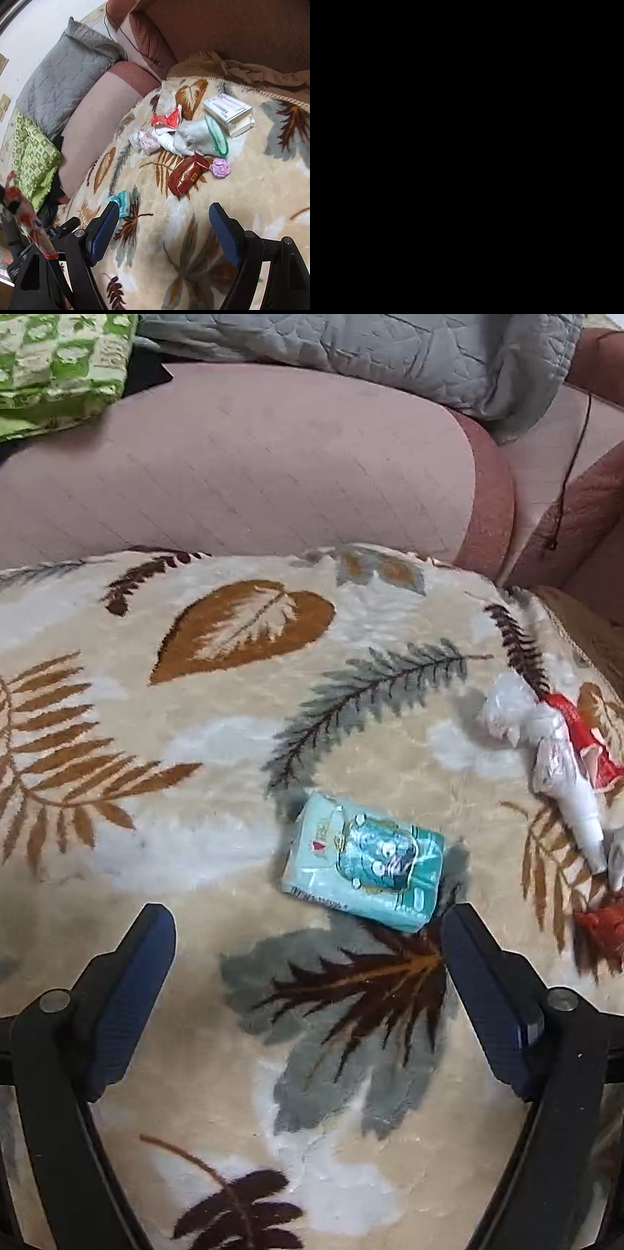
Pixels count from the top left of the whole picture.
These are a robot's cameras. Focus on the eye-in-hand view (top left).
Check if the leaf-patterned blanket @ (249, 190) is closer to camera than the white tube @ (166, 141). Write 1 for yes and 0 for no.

1

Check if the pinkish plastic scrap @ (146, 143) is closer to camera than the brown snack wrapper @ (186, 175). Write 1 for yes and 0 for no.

0

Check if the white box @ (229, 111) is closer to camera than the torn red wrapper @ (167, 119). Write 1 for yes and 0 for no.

1

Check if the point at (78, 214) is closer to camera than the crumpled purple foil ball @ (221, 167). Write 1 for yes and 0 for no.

0

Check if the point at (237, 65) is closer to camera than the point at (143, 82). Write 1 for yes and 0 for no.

1

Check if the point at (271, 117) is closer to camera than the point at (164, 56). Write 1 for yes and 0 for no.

1

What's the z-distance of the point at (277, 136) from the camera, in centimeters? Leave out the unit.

15.2

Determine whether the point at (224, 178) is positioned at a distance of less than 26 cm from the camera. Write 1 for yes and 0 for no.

1

